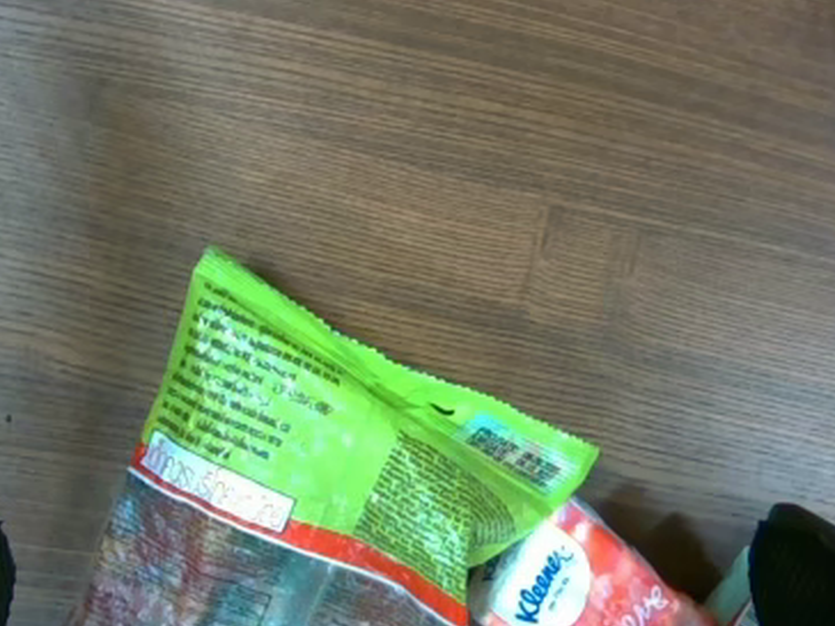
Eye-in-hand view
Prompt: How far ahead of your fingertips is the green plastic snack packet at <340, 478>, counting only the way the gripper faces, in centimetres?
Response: 10.3 centimetres.

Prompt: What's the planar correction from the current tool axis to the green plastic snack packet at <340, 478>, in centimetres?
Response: 1.3 centimetres to the left, 7.8 centimetres down.

